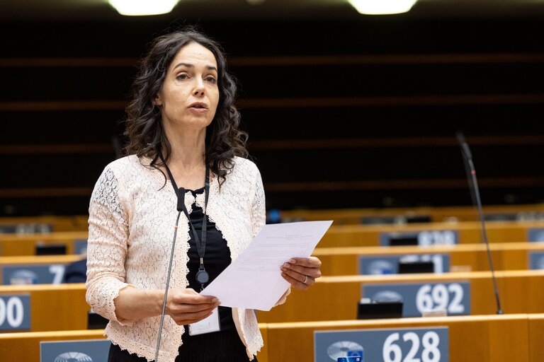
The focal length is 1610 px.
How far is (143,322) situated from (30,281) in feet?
23.2

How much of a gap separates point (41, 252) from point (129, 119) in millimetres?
8478

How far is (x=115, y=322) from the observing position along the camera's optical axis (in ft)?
12.2

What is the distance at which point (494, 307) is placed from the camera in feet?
30.2

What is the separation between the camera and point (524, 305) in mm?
9102

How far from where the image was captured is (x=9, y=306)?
8117 millimetres

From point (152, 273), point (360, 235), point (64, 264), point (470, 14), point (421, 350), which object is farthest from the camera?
point (470, 14)

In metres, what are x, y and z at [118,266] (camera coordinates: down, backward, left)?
(0.20, -3.71, 0.35)

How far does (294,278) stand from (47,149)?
18.2 metres

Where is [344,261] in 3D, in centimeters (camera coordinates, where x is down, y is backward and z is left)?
(56, -1119, -50)

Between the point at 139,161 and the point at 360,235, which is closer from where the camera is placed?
the point at 139,161

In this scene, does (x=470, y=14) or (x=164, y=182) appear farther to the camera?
(x=470, y=14)

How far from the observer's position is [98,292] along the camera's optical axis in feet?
11.9

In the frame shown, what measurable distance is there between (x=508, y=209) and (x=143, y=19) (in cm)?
548

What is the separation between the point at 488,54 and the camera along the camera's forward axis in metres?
22.2

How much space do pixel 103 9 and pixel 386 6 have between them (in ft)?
16.1

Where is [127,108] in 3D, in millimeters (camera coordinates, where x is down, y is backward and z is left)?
(-191, -4238, 379)

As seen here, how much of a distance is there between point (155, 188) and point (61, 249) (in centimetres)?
873

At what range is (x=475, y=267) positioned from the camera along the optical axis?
11.3m

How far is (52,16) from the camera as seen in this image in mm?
20406

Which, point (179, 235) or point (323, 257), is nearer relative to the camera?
point (179, 235)

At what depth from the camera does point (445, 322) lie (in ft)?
20.2

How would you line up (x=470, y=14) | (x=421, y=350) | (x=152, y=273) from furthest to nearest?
(x=470, y=14)
(x=421, y=350)
(x=152, y=273)
